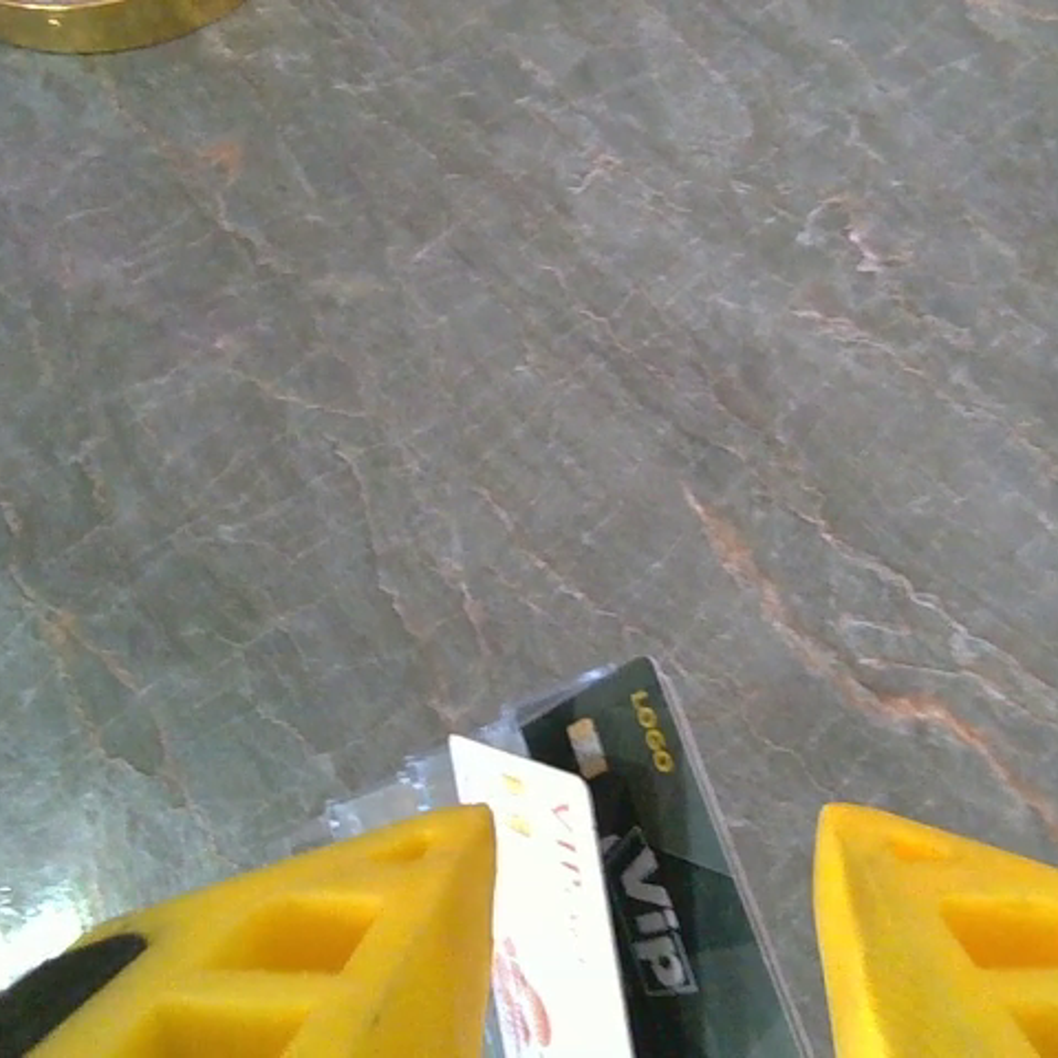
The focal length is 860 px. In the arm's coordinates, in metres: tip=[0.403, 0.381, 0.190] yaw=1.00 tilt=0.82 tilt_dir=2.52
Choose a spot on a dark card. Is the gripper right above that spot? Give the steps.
Dark card: at (693, 871)
Spot straight below the gripper: (641, 846)
Offset right in the image: about 0.009 m
Offset up in the image: about -0.004 m
Image right, in the arm's axes = (cos(yaw), sin(yaw)) = (cos(1.00), sin(1.00)) = (0.540, 0.841)
Image up, in the arm's axes = (-sin(yaw), cos(yaw)) = (-0.841, 0.540)
Move = offset right * image right + offset up * image up = 0.009 * (0.540, 0.841) + (-0.004) * (-0.841, 0.540) = (0.008, 0.005) m
Goal = tip + move = (0.403, 0.381) + (0.008, 0.005) = (0.411, 0.386) m
Length of the move = sqrt(0.008^2 + 0.005^2) = 0.009 m
Lined up (within 0.02 m)? 0.009 < 0.02, so yes
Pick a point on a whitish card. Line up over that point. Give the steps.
Whitish card: at (547, 924)
Spot straight below the gripper: (641, 846)
Offset right in the image: about -0.017 m
Offset up in the image: about -0.014 m
Image right, in the arm's axes = (cos(yaw), sin(yaw)) = (cos(1.00), sin(1.00)) = (0.540, 0.841)
Image up, in the arm's axes = (-sin(yaw), cos(yaw)) = (-0.841, 0.540)
Move = offset right * image right + offset up * image up = -0.017 * (0.540, 0.841) + (-0.014) * (-0.841, 0.540) = (0.003, -0.022) m
Goal = tip + move = (0.403, 0.381) + (0.003, -0.022) = (0.406, 0.359) m
Length of the move = sqrt(0.003^2 + (-0.022)^2) = 0.022 m
Lined up before moving (within 0.02 m)? 0.022 >= 0.02, so no
